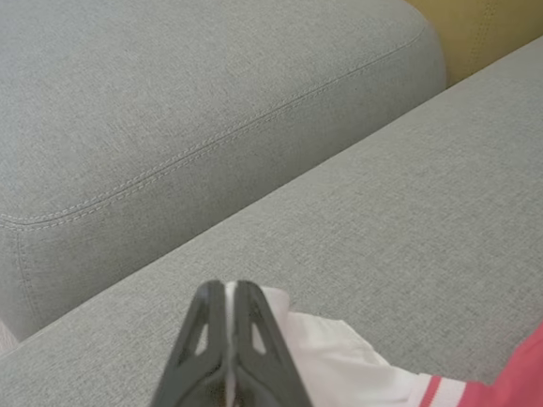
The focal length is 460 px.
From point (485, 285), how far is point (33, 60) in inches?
17.08

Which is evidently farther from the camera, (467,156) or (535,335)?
(467,156)

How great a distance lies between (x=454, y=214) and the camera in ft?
0.897

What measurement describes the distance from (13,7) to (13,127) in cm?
22.5

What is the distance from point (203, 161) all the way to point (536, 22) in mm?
486

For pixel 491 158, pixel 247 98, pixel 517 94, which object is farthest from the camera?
pixel 247 98

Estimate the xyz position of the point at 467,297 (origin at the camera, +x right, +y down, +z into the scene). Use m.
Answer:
(0.096, 0.047, 0.233)

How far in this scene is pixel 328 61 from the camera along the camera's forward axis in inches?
18.15

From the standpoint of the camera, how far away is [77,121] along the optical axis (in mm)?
376

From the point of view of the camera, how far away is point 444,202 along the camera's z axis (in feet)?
0.922

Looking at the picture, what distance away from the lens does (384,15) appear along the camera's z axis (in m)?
0.522

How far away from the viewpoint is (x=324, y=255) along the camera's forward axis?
25.9cm

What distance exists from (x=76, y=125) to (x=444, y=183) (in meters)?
0.287

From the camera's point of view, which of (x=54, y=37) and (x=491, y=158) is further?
(x=54, y=37)

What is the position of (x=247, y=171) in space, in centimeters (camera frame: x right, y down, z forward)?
(-2.3, -2.9, 41.2)

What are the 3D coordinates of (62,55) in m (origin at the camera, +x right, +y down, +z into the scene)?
(-0.205, -0.146, 0.434)

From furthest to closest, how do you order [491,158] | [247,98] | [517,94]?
[247,98], [517,94], [491,158]

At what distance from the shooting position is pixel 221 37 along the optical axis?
0.455 m

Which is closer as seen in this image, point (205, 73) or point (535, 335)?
point (535, 335)

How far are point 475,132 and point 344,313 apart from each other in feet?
0.577

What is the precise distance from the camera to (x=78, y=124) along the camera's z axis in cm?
37.4

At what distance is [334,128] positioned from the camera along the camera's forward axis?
46.2 centimetres

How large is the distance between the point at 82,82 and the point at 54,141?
0.235 feet
